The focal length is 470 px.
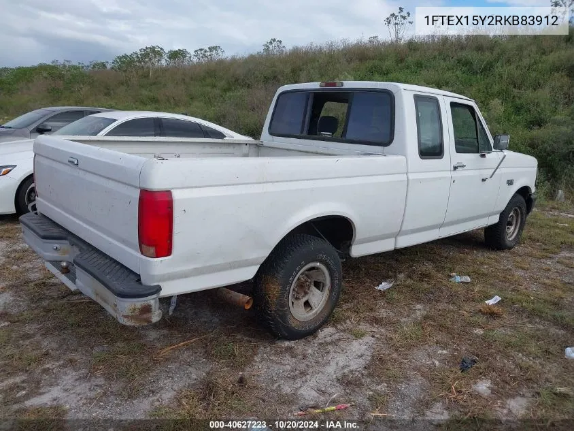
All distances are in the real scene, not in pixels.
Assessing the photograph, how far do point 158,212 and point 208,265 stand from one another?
0.49m

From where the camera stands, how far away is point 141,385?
2985 millimetres

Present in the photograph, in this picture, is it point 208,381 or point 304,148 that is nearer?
point 208,381

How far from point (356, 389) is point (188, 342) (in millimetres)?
1313

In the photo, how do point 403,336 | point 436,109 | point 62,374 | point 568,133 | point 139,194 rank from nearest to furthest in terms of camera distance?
point 139,194 < point 62,374 < point 403,336 < point 436,109 < point 568,133

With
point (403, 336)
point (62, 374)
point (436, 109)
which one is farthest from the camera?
point (436, 109)

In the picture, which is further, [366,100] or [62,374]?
[366,100]

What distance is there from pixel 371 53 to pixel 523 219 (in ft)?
46.6

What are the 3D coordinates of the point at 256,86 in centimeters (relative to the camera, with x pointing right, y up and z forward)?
(-129, 535, 1938)

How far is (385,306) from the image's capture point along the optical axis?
14.2ft

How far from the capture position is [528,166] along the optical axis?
607 cm

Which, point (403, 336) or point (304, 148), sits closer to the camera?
point (403, 336)

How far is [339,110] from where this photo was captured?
4734 millimetres

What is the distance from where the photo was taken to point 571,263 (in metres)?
5.71

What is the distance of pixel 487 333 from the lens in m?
3.82

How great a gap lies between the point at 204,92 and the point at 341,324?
19342 mm

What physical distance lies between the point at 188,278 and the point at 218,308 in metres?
1.38

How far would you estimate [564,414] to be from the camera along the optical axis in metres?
2.88

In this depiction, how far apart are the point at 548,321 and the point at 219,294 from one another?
115 inches

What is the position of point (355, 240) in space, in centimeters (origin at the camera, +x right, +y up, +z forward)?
(56, -21, 384)

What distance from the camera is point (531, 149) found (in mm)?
11074

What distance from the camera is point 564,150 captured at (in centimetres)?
1018

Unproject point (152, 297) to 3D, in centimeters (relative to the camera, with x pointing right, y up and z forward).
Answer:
(-77, -47, 267)
